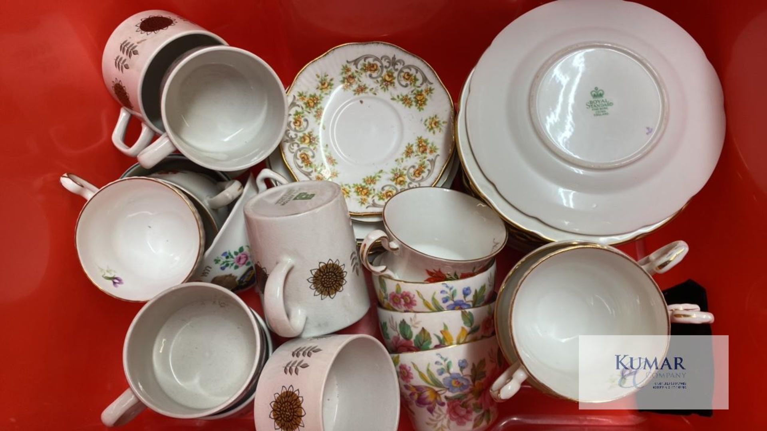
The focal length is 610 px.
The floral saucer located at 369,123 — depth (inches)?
about 18.6in
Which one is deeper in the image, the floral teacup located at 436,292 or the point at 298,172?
the point at 298,172
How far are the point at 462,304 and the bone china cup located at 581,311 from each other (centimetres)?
about 8.4cm
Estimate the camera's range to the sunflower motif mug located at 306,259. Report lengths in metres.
about 0.364m
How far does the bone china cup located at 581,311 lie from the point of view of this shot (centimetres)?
about 39.6cm
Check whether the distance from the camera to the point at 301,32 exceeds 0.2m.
yep
